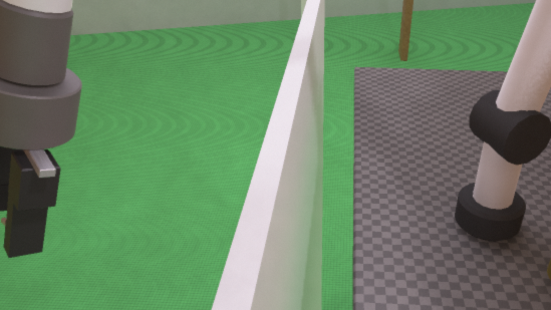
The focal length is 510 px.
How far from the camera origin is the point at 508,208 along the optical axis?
0.518 metres

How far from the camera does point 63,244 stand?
5.646 ft

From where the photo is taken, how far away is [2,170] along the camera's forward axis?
1.325ft

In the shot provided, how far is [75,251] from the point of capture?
1688 millimetres

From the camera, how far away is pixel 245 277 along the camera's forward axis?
283mm

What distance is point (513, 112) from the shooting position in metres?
0.463

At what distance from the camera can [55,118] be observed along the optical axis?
34.6 centimetres

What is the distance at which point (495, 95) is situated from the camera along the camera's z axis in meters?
0.492

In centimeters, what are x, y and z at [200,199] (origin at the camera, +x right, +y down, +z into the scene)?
(-27.2, 16.4, 190.2)

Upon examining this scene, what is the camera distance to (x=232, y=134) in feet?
7.603
